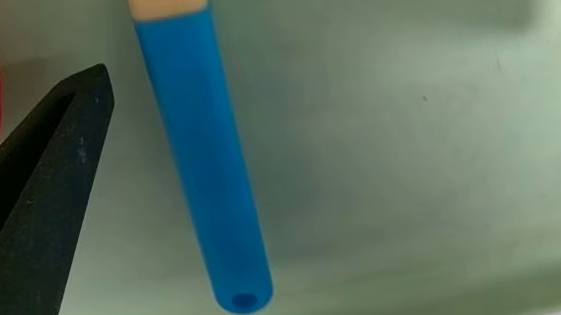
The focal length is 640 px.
Operator: Find the distance between the blue handle @ [201, 159] and the camera. (in millimeters) Leave out the unit.
Robot: 131
Operator: Estimate how far from the lens the surface at [147, 274] is. (in millimeters) Leave out the unit.
Robot: 173
Operator: How far is the blue handle @ [201, 159] from the surface at [147, 274] in millimeters? Leave out the unit.
Robot: 55
Operator: 120 millimeters — is the surface at [315, 311] closer than that to the camera? Return a boolean.
Robot: False
Operator: Between the surface at [4, 115] and the surface at [315, 311], how far is it in millimeters? Leave out the unit.
Robot: 99
